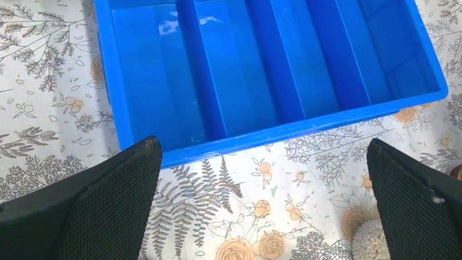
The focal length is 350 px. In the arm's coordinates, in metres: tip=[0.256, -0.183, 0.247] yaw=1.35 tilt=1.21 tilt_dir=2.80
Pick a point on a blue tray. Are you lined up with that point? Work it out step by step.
Blue tray: at (274, 132)
Where the gripper would land if lowered vertically: (197, 187)
Gap right in the image ≈ 0.056 m
Gap up in the image ≈ 0.043 m
Image right, in the arm's axes = (cos(yaw), sin(yaw)) = (cos(1.35), sin(1.35)) = (0.219, 0.976)
Image up, in the arm's axes = (-sin(yaw), cos(yaw)) = (-0.976, 0.219)
Move = gap right · image right + gap up · image up = 0.056 · (0.219, 0.976) + 0.043 · (-0.976, 0.219) = (-0.030, 0.064) m
New position = tip + move = (0.256, -0.183) + (-0.030, 0.064) = (0.226, -0.119) m
Distance to move = √((-0.030)² + 0.064²) = 0.071 m
Lined up (within 0.02 m)? 0.071 ≥ 0.02, so no
